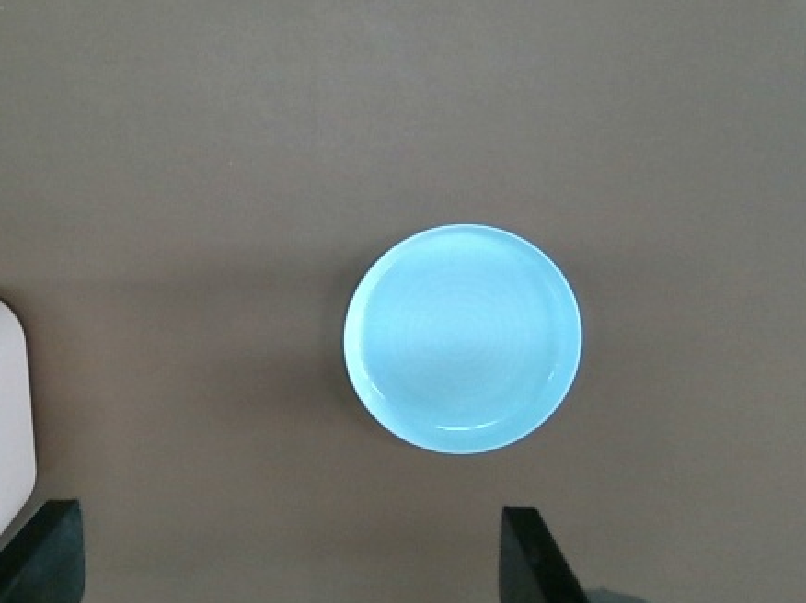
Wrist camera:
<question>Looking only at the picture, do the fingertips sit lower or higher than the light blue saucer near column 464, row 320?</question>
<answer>lower</answer>
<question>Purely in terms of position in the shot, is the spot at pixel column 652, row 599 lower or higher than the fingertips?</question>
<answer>lower</answer>
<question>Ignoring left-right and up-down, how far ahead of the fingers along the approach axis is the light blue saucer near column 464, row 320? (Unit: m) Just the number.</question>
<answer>0.40</answer>
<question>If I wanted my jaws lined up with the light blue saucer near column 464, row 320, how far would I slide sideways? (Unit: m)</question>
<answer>right by 0.11</answer>
